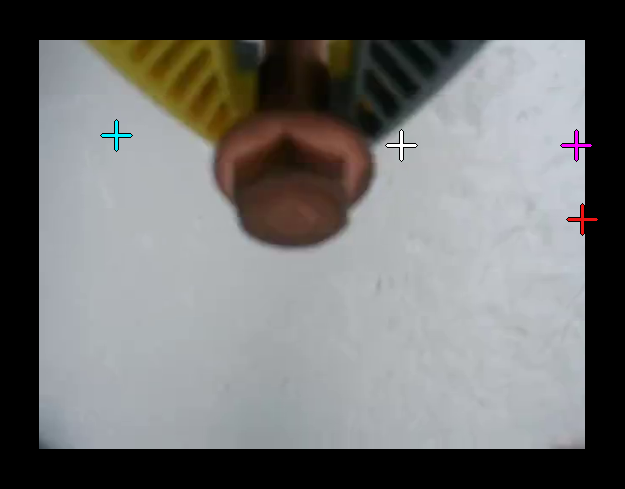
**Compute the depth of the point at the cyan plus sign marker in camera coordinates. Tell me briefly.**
29.8 centimeters, roughly.

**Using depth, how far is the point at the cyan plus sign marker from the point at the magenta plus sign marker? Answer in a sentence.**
My estimate is 35.6 centimeters.

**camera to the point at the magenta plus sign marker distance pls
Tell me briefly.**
About 30.3 centimeters.

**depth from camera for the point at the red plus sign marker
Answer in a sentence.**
The depth is 29.3 centimeters.

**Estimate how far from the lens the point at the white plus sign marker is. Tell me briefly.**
30.1 centimeters, roughly.

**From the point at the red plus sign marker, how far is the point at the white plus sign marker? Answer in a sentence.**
I get 14.7 centimeters.

